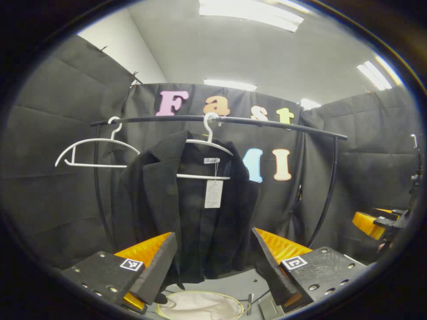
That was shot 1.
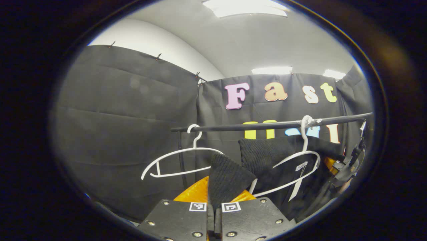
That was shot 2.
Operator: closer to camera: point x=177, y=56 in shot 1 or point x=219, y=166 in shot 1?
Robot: point x=219, y=166 in shot 1
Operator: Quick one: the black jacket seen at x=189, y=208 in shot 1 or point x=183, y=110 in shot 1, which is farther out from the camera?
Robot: point x=183, y=110 in shot 1
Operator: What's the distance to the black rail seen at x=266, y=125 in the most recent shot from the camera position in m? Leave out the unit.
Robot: 0.248
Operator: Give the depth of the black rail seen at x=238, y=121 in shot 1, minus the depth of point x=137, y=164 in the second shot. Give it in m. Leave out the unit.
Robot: -0.249
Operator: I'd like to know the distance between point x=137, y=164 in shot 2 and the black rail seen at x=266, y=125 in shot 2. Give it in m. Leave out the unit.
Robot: 0.856
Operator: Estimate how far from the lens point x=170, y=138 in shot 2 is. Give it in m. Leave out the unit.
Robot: 0.920
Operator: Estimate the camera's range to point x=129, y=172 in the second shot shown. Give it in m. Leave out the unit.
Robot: 0.510
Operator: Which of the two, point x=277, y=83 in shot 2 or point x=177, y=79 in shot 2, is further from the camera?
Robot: point x=177, y=79 in shot 2
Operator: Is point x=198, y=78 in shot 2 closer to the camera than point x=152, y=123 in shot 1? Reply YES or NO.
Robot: NO
